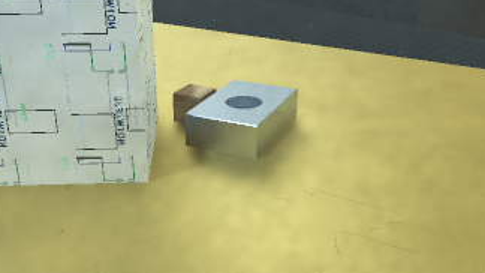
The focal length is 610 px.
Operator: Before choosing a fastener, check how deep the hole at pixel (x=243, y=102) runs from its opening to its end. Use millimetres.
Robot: About 7 millimeters.
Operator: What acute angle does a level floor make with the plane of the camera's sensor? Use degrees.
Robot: About 67 deg.
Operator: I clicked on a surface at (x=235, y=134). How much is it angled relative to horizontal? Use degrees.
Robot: About 90 deg.
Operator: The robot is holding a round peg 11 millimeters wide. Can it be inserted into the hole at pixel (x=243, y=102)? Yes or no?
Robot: Yes.
